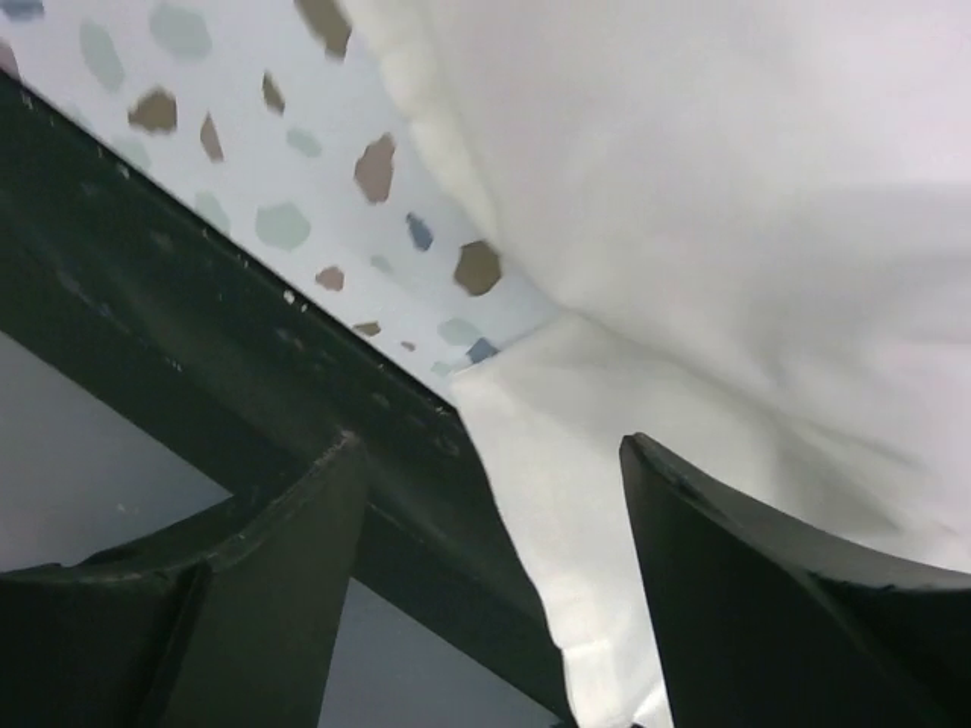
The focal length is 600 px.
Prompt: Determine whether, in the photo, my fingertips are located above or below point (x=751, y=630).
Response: above

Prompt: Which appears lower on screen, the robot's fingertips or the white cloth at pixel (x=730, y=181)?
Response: the robot's fingertips

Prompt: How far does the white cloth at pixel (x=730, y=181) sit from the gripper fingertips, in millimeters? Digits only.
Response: 89

